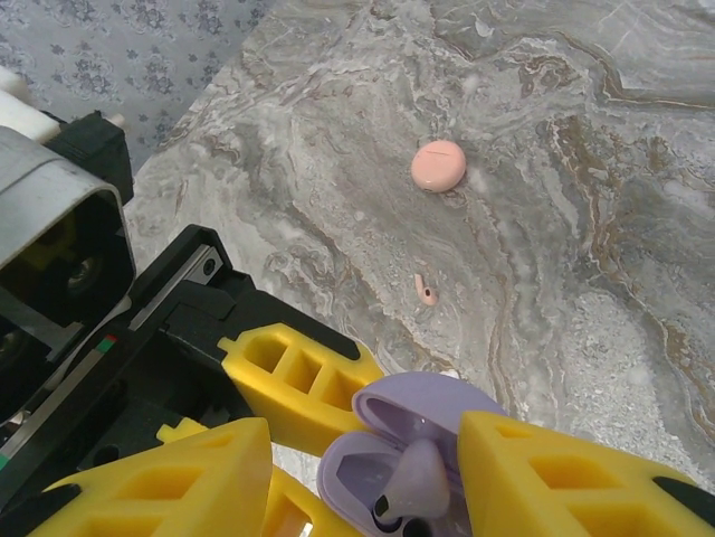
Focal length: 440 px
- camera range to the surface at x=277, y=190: 48.7 cm
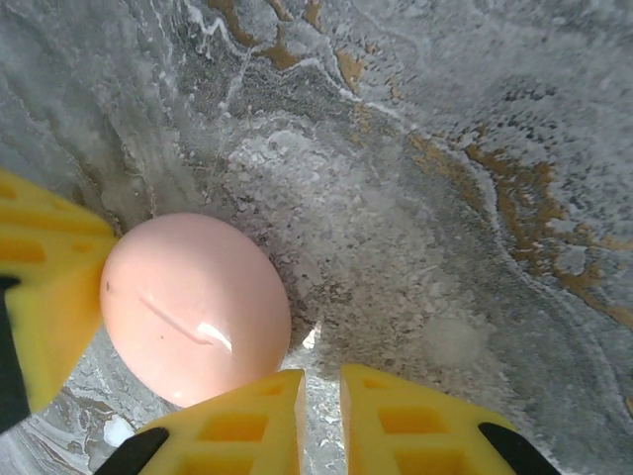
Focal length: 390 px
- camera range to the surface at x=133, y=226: 11.0 cm
